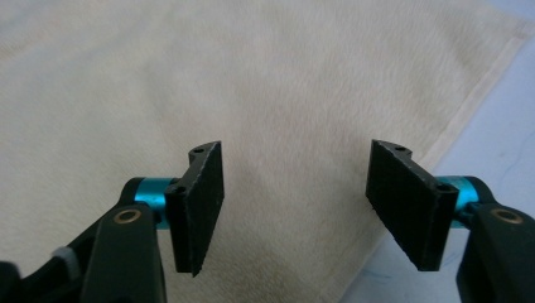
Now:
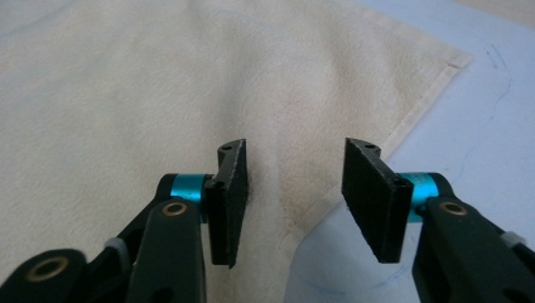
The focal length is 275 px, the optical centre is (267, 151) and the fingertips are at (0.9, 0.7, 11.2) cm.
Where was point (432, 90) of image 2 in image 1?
[497, 60]
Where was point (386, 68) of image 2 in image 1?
[444, 40]
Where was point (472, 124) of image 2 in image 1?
out of view
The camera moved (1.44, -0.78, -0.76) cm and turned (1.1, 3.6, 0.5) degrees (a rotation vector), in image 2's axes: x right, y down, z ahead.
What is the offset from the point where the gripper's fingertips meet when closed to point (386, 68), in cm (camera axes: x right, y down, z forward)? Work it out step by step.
Match in image 1: (444, 40)
Lens distortion: small
Without the rotation = (444, 40) rotated by (-1.1, -3.6, -0.5) degrees = (418, 49)
Parallax in x = 418 - 386 = 32 px
Pixels from centre = 418 - 267 = 151 px
Depth = (focal length * move right - pixels from centre * move ahead) / parallax = (275 * 1.44 - 151 * (-0.76)) / 32 = (396 - (-114.76)) / 32 = 510.76 / 32 = 16.0 cm
Right of the camera = (x - centre x) * depth / focal length = (386 - 267) * 16.0 / 275 = 6.9 cm
Down from the camera = (y - centre y) * depth / focal length = (68 - 151) * 16.0 / 275 = -4.8 cm
From the fingertips = (right, down, depth) - fingertips = (6.9, -4.8, 16.0) - (0.9, 0.7, 11.2) = (6.0, -5.5, 4.8) cm
Between the fingers? no
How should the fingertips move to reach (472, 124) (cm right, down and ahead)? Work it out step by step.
Match in image 1: out of view, so can't triangulate
Estimated depth ≈ 13.2 cm
Right of the camera ≈ 10.0 cm
Down from the camera ≈ -1.3 cm
From the fingertips = (right, down, depth) - fingertips = (10.0, -1.3, 13.2) - (0.9, 0.7, 11.2) = (9.1, -2.0, 2.0) cm
Between the fingers? no
